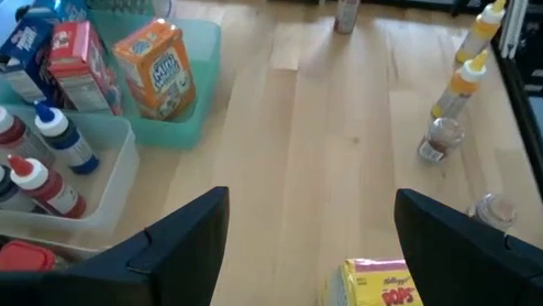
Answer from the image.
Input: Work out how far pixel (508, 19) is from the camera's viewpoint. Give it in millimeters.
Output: 580 millimeters
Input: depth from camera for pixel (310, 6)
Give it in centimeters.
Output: 64.3 centimeters
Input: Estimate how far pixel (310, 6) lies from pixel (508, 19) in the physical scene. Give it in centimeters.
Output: 33.7 centimeters
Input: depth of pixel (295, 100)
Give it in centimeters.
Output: 52.3 centimeters
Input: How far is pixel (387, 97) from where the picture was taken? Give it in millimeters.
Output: 532 millimeters
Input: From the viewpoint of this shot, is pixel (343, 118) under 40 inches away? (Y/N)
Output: Y
